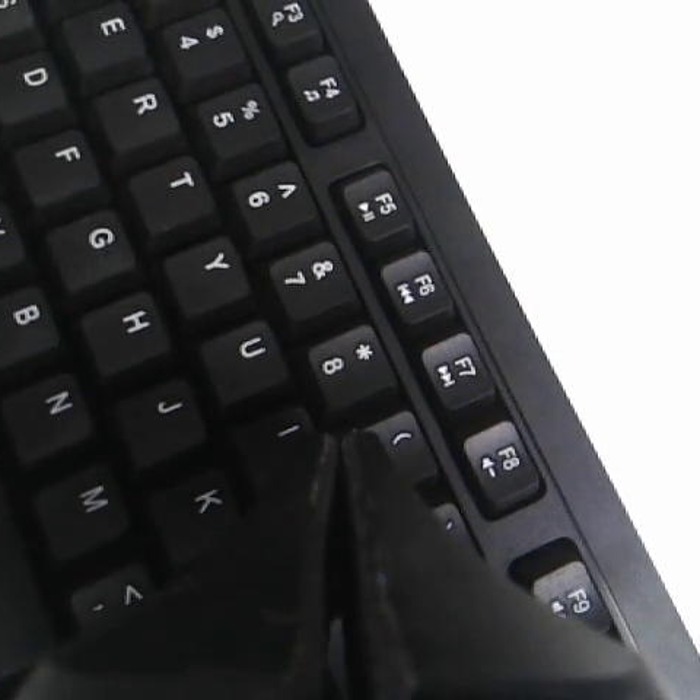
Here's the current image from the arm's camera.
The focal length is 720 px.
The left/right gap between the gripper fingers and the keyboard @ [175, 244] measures 3.3 centimetres left.
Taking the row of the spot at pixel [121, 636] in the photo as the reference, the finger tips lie above it.
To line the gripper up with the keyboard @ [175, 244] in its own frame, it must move 3.7 centimetres up.
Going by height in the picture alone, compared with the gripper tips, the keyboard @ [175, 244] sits higher.
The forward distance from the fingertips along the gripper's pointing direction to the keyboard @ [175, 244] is 4.3 centimetres.
